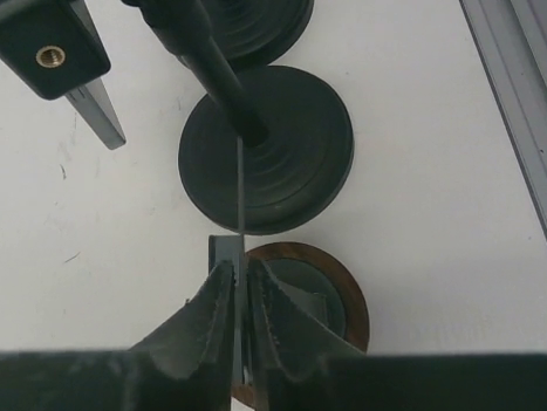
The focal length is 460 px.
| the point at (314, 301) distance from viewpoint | 23.3cm |
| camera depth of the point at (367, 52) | 30.3cm |
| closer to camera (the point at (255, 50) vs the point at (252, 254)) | the point at (252, 254) |
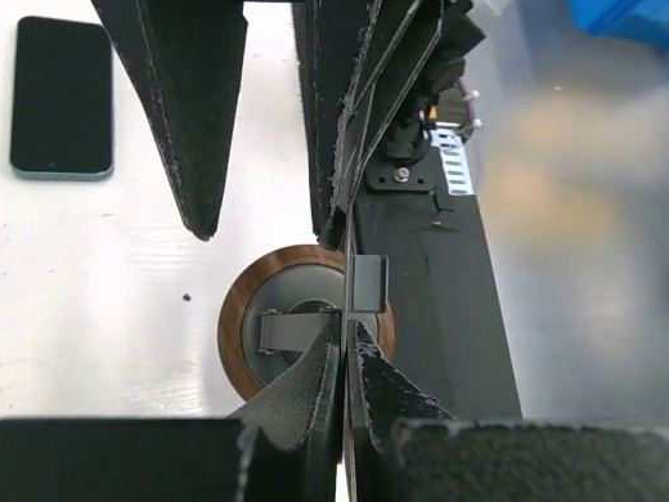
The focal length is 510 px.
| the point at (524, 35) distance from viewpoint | 61.2cm |
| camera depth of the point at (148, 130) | 42.7cm |
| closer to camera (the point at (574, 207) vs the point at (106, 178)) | the point at (106, 178) |
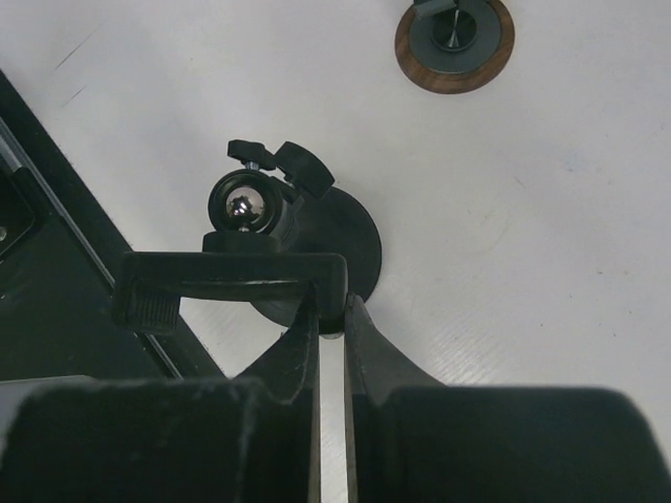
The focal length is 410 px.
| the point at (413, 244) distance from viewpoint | 30.9cm |
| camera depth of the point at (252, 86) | 35.5cm |
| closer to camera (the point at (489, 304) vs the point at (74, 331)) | the point at (489, 304) |
